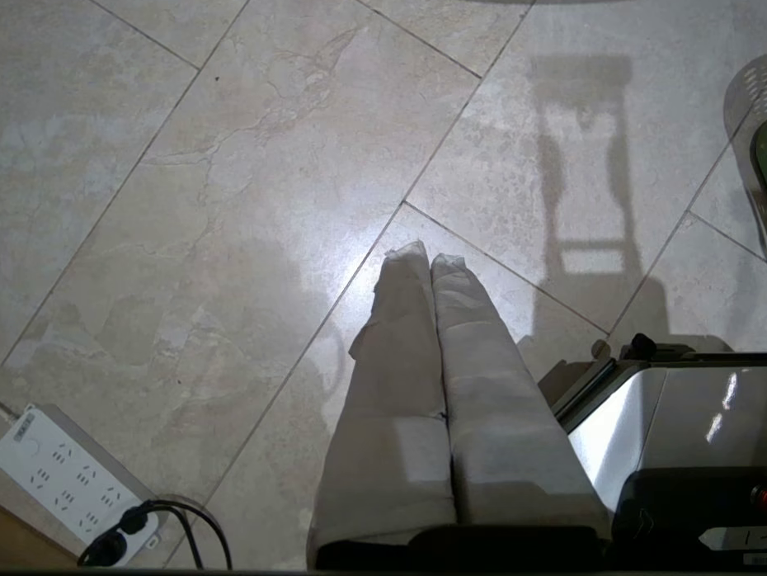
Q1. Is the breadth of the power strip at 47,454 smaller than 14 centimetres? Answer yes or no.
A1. yes

